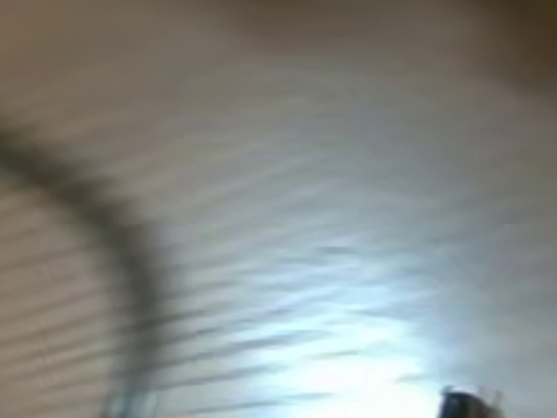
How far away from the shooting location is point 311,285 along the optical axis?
0.536ft

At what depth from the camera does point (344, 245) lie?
0.522 feet

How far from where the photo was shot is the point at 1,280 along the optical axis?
0.588ft

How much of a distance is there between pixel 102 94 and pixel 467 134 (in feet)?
0.23

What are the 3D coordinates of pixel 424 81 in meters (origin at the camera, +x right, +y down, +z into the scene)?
(0.025, -0.022, 0.146)

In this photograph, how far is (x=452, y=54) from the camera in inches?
5.65

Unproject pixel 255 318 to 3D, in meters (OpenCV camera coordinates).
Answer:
(-0.005, 0.022, 0.168)

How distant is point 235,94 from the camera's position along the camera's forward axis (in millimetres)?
154

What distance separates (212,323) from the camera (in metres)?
0.17

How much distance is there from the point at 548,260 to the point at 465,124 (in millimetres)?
29

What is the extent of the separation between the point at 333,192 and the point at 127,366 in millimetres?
62

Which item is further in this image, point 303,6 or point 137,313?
point 137,313

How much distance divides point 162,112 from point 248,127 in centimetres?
1.7

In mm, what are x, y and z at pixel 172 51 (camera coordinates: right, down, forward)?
(-20, -30, 153)

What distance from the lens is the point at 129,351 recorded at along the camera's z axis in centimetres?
17.8

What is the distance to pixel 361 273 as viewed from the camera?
0.16 metres

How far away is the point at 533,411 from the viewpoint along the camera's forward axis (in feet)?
0.53

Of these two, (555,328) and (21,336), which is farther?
(21,336)

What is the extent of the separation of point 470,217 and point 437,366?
0.03 m

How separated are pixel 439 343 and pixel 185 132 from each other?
64 mm
